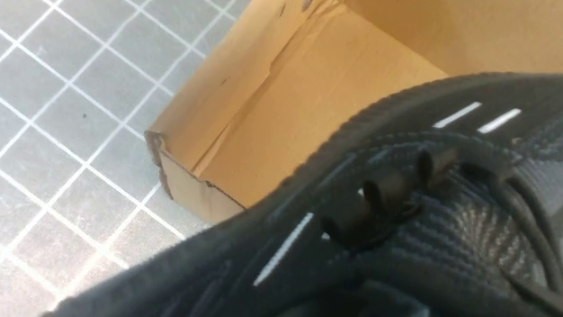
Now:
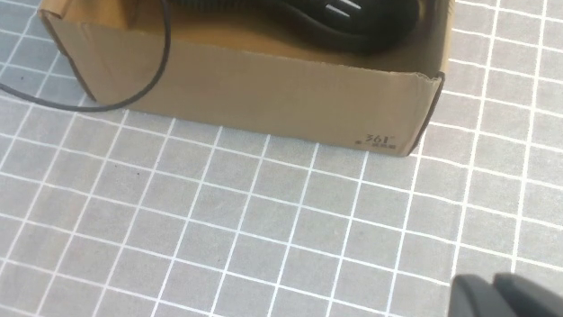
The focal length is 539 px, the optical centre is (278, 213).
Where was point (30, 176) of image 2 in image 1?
[49, 278]
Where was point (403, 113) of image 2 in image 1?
out of view
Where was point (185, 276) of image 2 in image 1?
out of view
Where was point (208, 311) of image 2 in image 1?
out of view
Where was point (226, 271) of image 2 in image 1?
out of view
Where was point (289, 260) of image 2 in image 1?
out of view
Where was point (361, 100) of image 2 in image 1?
out of view
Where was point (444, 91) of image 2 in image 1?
out of view
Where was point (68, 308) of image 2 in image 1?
out of view
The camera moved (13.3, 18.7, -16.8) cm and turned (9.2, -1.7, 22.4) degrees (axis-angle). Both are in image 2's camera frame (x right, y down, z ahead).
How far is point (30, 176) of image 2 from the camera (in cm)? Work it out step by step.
Same point in image 1: (49, 278)
Lens distortion: small
Without the rotation = (49, 278) rotated by (-9.2, 1.7, -22.4) degrees = (118, 448)
Shift in y = 448 - 176 = 272 px
Pixels from centre = 448 - 213 = 235 px
Depth = (focal length * move down - pixels from centre * move ahead) / shift = (539 * 18.7 - 235 * (-16.8)) / 272 = (10079.3 - (-3948)) / 272 = 14027.3 / 272 = 51.6 cm
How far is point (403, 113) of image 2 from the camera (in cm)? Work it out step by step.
Same point in image 1: out of view, so can't triangulate
Depth by eye: about 44.6 cm
